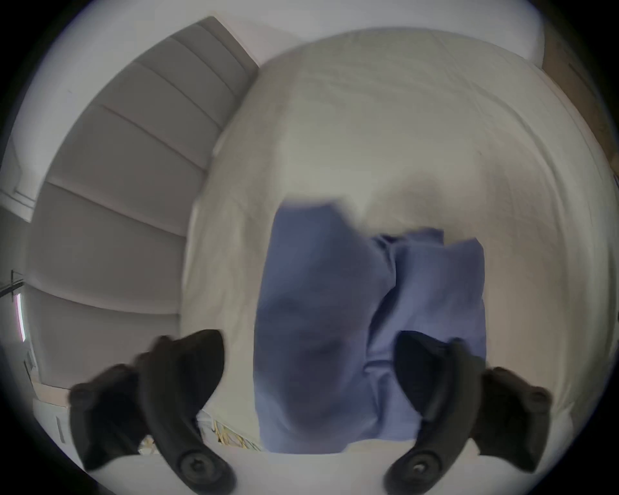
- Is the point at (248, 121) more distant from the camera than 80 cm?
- no
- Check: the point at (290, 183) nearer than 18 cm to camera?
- no
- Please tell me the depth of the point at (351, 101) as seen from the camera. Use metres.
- approximately 0.245 m
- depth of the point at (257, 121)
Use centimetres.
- approximately 33.7 cm
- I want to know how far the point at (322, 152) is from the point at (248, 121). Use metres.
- approximately 0.263 m
